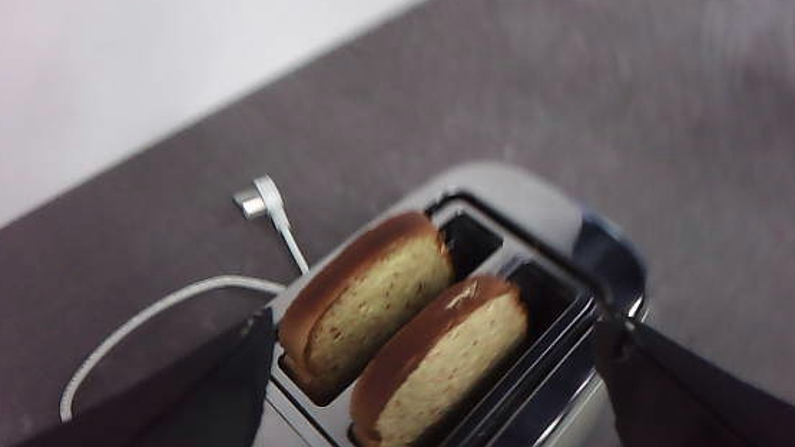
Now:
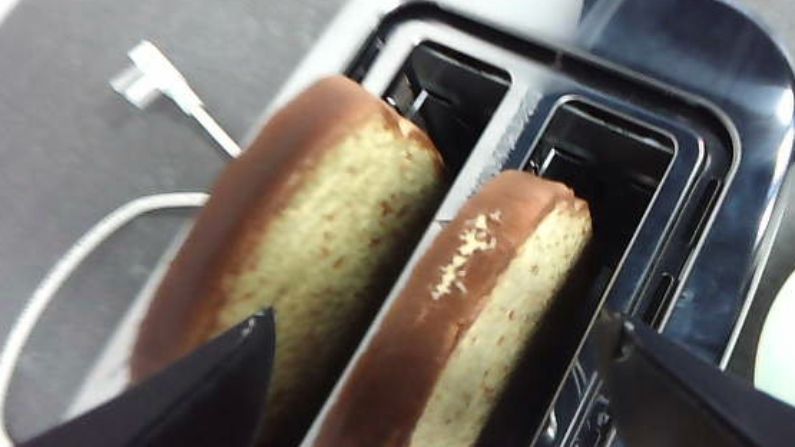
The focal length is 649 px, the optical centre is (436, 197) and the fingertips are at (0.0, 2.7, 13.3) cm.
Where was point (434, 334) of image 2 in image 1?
[441, 322]
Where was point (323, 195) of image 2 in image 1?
[398, 261]
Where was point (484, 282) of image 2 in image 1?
[468, 309]
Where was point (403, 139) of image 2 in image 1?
[440, 254]
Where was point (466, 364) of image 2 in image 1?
[449, 350]
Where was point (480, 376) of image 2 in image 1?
[452, 364]
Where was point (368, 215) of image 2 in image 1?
[411, 286]
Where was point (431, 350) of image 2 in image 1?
[438, 328]
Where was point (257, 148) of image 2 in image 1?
[376, 226]
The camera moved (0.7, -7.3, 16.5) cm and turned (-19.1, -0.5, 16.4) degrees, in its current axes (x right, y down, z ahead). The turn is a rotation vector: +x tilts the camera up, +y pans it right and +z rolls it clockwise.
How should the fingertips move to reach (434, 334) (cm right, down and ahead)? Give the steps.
Same point in image 1: (441, 322)
Lens distortion: small
Corrected for the turn = (441, 322) rotated by (19.1, 0.5, -16.4) degrees = (451, 99)
Disparity in y = 99 - 334 = -235 px
Pixels from centre = 99 - 197 = -98 px
Depth = (focal length × move down - pixels from centre × move ahead) / disparity = (649 × (-7.3) - (-98) × 16.5) / (-235) = (-4737.7 - (-1617)) / (-235) = -3120.7 / (-235) = 13.3 cm
Right of the camera = (x - centre x) × depth / focal length = (434 - 436) × 13.3 / 649 = 0.0 cm
Down from the camera = (y - centre y) × depth / focal length = (334 - 197) × 13.3 / 649 = 2.8 cm
Offset = (right, down, depth) - fingertips = (0.0, 2.8, 13.3) - (0.0, 2.7, 13.3) = (0.0, 0.1, 0.0) cm
Between the fingers? yes
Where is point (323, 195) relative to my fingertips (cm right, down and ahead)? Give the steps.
Same point in image 1: (398, 261)
Lens distortion: small
Corrected for the turn = (398, 261) rotated by (19.1, 0.5, -16.4) degrees = (391, 52)
Disparity in y = 52 - 195 = -143 px
Pixels from centre = 52 - 197 = -145 px
Depth = (focal length × move down - pixels from centre × move ahead) / disparity = (649 × (-7.3) - (-145) × 16.5) / (-143) = (-4737.7 - (-2392.5)) / (-143) = -2345.2 / (-143) = 16.4 cm
Right of the camera = (x - centre x) × depth / focal length = (323 - 436) × 16.4 / 649 = -2.9 cm
Down from the camera = (y - centre y) × depth / focal length = (195 - 197) × 16.4 / 649 = -0.1 cm
Offset = (right, down, depth) - fingertips = (-2.9, -0.1, 16.4) - (0.0, 2.7, 13.3) = (-2.9, -2.8, 3.1) cm
Between the fingers? no
